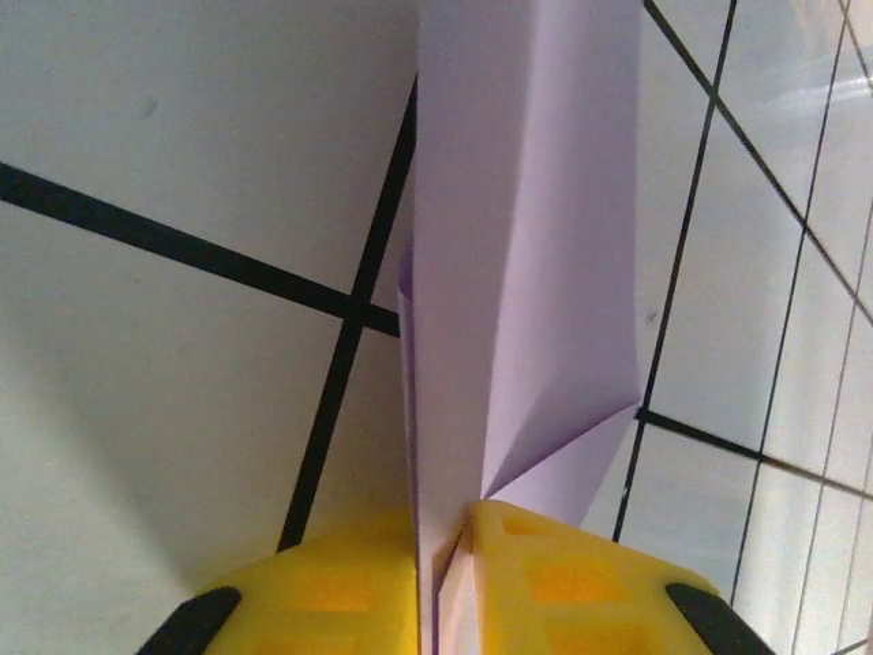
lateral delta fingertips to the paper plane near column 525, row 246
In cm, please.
right 1.6 cm
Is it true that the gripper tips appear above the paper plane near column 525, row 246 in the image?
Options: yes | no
no
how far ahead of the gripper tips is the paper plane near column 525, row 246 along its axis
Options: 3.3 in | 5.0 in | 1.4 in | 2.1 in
1.4 in
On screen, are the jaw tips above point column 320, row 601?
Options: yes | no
yes
